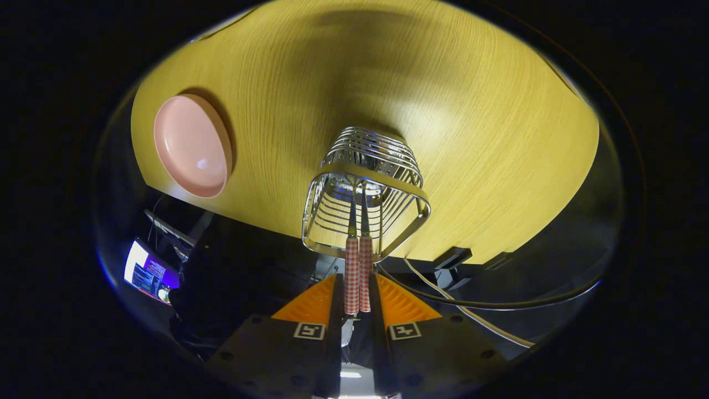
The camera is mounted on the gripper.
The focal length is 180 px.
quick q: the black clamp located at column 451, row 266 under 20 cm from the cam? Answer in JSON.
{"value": false}
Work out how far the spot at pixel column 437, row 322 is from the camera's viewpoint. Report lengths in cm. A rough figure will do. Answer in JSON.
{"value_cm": 7}
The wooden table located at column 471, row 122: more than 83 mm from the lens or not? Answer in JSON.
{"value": true}
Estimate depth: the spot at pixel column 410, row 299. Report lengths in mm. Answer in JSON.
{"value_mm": 97}
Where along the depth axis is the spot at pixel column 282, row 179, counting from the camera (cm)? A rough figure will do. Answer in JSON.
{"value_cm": 23}
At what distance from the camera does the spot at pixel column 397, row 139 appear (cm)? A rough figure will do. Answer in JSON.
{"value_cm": 16}
